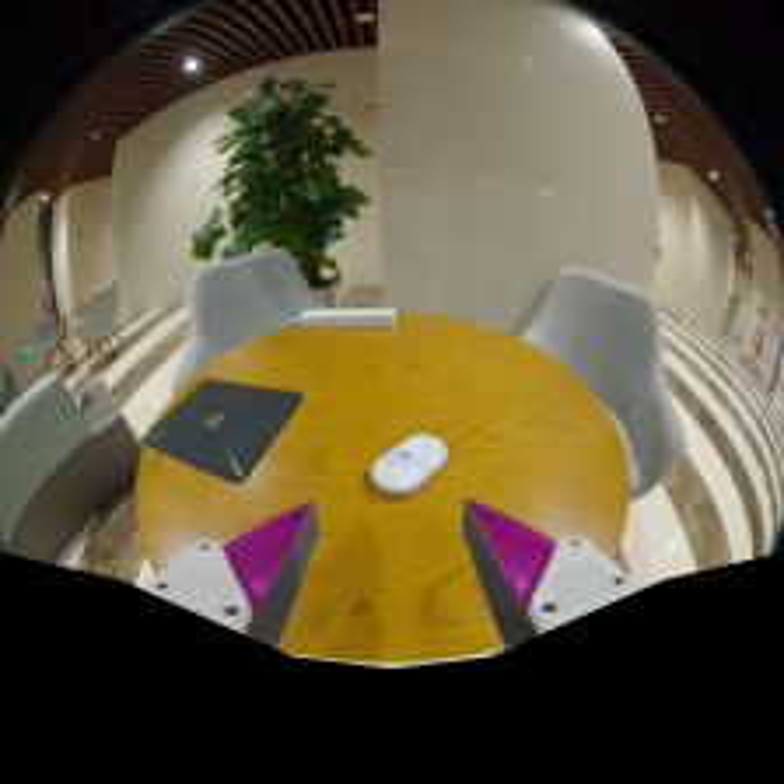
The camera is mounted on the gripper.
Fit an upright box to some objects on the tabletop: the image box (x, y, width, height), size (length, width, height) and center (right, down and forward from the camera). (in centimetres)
1. white computer mouse: [371, 434, 77, 60], [9.8, 5.2, 2.4], [2.3, 9.0, 36.0] cm

